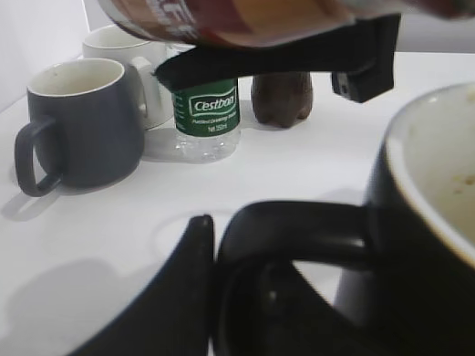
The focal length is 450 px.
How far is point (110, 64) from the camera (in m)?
0.39
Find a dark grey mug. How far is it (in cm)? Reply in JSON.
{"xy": [83, 130], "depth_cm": 34.1}
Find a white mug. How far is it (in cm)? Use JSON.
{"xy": [141, 57], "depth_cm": 41.2}
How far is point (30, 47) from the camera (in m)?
0.56
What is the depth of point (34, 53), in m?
0.56
